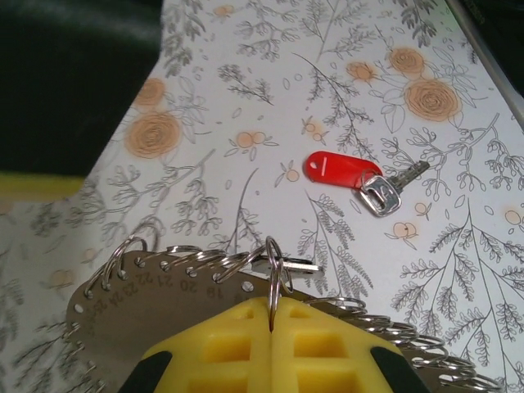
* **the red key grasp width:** 21 mm.
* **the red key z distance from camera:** 205 mm.
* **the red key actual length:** 43 mm.
